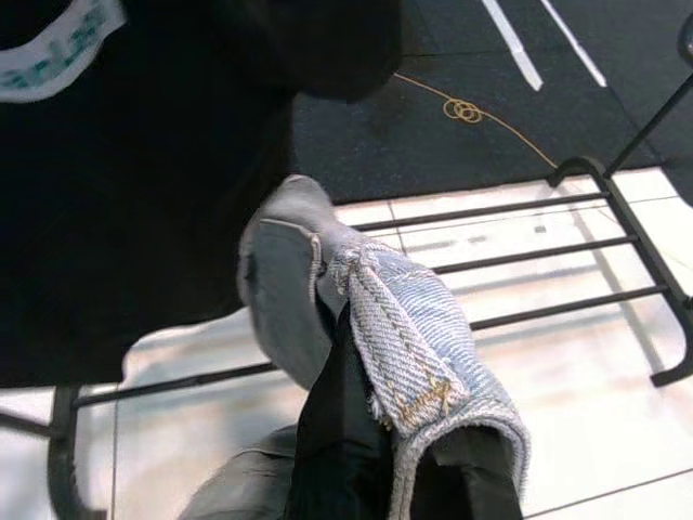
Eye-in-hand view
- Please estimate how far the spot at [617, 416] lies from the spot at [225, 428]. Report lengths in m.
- 0.713 metres
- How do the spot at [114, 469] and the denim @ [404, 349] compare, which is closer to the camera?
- The denim @ [404, 349]
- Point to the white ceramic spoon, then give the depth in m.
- Not in frame
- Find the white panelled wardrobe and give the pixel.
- No white panelled wardrobe visible
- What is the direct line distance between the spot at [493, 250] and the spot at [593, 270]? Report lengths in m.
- 0.236 metres
